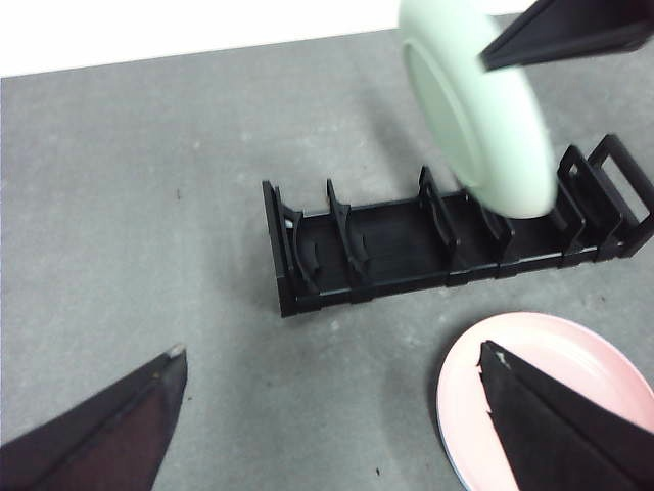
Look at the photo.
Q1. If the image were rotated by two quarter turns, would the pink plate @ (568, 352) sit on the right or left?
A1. left

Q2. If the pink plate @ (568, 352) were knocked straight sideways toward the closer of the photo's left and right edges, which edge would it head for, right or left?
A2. right

